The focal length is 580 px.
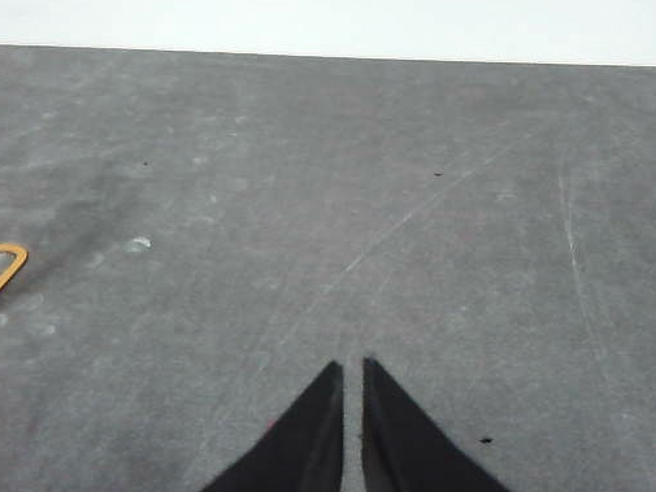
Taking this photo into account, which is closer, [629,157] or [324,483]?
[324,483]

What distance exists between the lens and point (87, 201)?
0.405m

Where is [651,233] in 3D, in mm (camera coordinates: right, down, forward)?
(215, -9, 384)

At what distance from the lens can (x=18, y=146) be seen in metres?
0.474

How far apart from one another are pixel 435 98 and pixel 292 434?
53.6 centimetres

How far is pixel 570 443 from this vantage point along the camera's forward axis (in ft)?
0.813

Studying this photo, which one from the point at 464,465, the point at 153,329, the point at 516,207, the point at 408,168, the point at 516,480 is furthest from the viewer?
the point at 408,168

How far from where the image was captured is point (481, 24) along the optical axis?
653 millimetres

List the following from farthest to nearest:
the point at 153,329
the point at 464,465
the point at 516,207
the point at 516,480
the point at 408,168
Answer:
the point at 408,168 > the point at 516,207 > the point at 153,329 > the point at 516,480 > the point at 464,465

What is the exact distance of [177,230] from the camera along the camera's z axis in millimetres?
380

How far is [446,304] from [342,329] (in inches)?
2.42

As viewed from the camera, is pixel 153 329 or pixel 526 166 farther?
pixel 526 166

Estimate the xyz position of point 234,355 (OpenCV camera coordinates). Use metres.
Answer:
(-0.046, 0.053, 0.289)

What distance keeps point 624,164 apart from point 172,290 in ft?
1.200

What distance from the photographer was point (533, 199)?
418 millimetres

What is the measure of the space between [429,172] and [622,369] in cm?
21.5

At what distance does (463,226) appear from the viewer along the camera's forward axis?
387 millimetres

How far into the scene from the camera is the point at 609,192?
1.402 feet

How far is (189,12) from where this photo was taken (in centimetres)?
66.8

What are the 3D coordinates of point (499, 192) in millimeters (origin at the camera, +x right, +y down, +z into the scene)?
(126, -39, 425)

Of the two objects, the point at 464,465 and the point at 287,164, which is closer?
the point at 464,465

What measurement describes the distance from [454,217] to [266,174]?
14.5 centimetres

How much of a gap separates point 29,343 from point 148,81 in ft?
1.248
